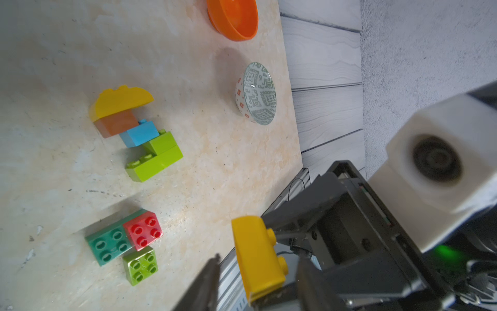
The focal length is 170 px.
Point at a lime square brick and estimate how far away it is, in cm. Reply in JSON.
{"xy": [140, 261], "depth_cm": 22.1}
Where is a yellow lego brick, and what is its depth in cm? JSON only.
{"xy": [121, 99], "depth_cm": 19.0}
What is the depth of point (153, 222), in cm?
21.4
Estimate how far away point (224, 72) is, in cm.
34.8
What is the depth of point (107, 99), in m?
0.181
